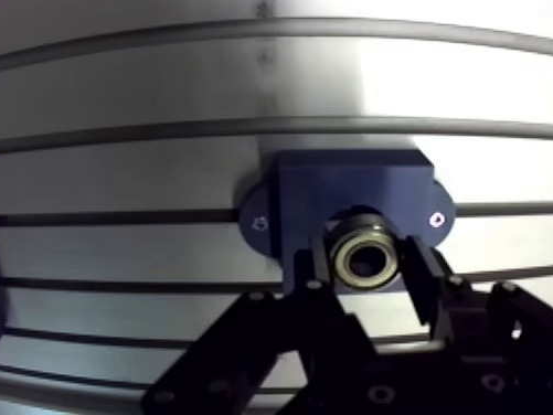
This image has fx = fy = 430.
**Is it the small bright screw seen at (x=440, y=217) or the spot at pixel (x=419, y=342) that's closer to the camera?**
The small bright screw seen at (x=440, y=217).

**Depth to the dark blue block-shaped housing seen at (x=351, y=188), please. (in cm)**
Approx. 19.9 cm.

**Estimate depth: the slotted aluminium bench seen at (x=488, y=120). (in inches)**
Approx. 8.3 in.

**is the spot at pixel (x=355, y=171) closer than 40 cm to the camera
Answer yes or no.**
Yes.

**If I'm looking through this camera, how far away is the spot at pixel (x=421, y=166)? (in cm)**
Approx. 19.5 cm.

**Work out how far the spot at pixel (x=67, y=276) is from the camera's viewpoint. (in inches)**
Approx. 10.0 in.

